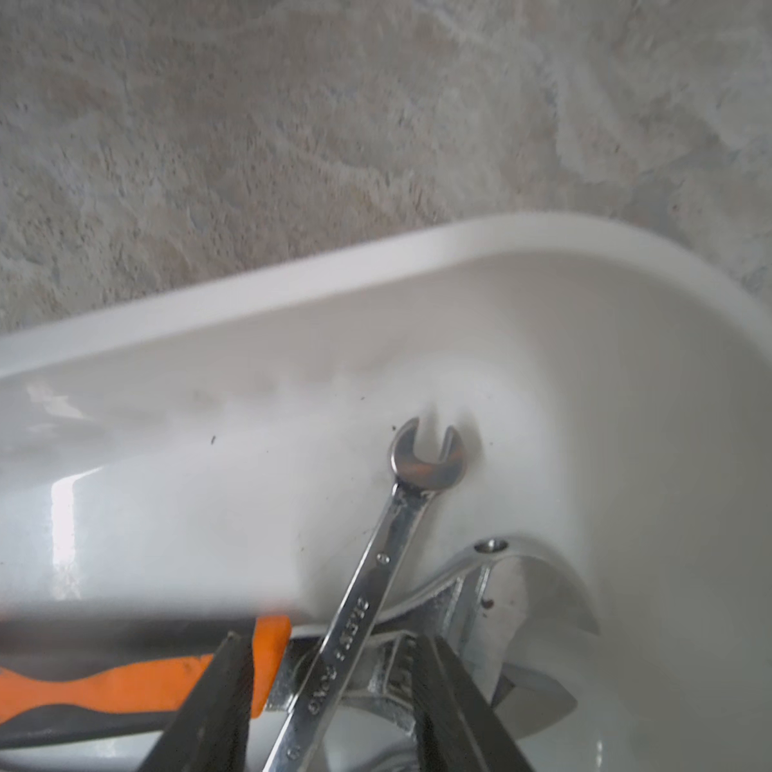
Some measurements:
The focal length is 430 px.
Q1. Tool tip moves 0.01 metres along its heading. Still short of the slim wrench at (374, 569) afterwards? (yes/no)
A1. Yes

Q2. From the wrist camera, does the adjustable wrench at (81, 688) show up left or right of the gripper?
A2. left

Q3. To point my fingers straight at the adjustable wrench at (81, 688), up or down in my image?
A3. down

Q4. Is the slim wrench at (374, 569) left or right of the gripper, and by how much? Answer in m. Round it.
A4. right: 0.01

